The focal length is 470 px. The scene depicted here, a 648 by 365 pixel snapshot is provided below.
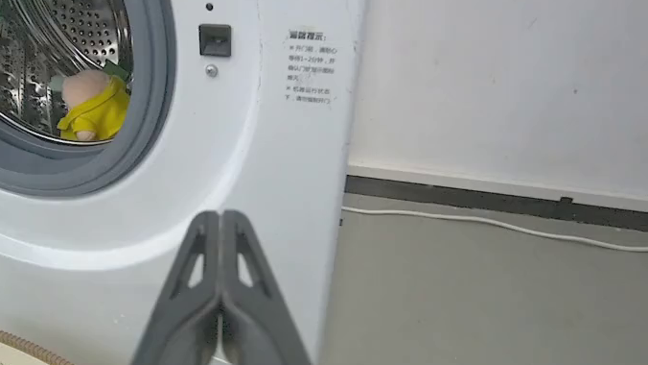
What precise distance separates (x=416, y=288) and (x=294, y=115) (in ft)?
1.864

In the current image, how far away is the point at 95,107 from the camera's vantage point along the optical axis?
1.783ft

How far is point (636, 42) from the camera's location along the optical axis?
0.803m

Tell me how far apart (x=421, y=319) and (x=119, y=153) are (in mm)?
558

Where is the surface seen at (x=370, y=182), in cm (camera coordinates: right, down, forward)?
(8.7, -0.1, 99.9)

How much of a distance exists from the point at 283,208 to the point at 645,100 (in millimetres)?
723

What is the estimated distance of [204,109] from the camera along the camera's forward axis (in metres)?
0.350

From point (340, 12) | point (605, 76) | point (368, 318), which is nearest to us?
point (340, 12)

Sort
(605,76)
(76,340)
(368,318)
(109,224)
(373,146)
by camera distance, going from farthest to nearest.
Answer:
(373,146), (605,76), (368,318), (76,340), (109,224)

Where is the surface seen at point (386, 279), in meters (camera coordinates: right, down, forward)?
(0.100, 0.162, 0.834)

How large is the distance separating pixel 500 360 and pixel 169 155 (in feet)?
1.888

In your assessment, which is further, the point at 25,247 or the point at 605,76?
the point at 605,76

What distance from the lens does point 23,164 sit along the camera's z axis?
0.433 metres

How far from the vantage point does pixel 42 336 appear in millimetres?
535

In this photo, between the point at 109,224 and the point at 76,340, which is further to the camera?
the point at 76,340

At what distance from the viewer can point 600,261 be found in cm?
90.7

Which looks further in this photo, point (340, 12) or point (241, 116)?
point (241, 116)

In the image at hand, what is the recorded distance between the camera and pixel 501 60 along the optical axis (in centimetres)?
83.8

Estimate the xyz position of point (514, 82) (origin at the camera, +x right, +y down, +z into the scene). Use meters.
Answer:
(0.298, -0.162, 0.854)

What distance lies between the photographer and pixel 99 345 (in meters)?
0.520

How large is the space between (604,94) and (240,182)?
708 mm

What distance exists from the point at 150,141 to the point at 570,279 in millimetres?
754

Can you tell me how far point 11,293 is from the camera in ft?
1.609
